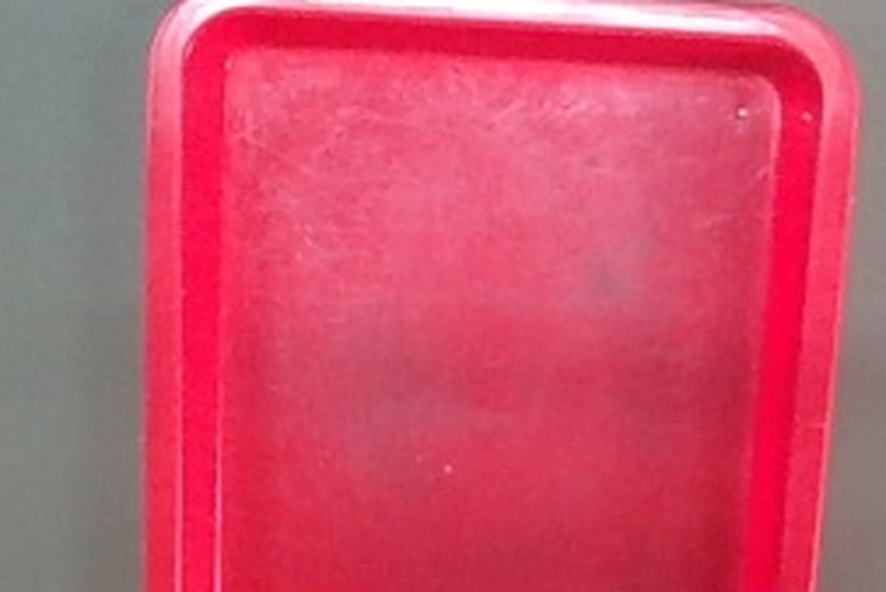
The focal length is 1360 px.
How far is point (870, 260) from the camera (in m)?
0.542
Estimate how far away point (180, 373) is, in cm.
52.4
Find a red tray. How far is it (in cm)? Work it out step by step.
Position in the image: (495, 313)
Edges: (149, 390), (824, 428)
Span in the image = √((824 − 149)² + (428 − 390)²) = 676 px
Real span ≈ 26.2 cm
Distance = focal length × real span / span in the image = 1360 × 26.2 / 676 = 52.7 cm
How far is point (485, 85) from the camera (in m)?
0.529
